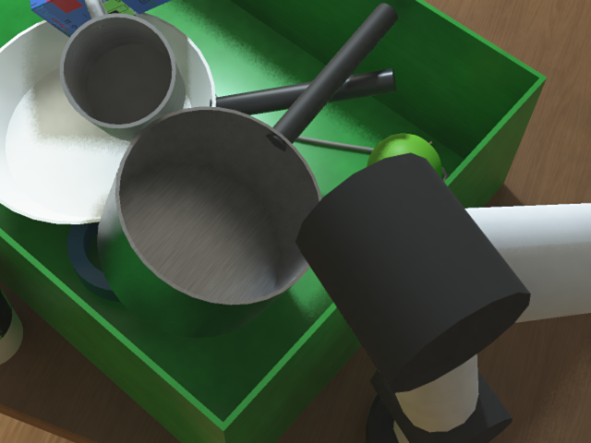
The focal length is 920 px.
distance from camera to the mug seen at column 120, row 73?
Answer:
~81.1 centimeters.
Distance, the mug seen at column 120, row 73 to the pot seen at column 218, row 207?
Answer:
~14.6 centimeters.
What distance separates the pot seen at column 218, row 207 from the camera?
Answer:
~82.2 centimeters.
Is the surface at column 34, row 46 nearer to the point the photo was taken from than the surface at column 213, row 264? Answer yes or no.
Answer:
No.
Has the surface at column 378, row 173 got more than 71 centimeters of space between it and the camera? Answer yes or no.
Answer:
No.
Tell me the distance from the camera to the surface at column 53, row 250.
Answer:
~87.5 centimeters.
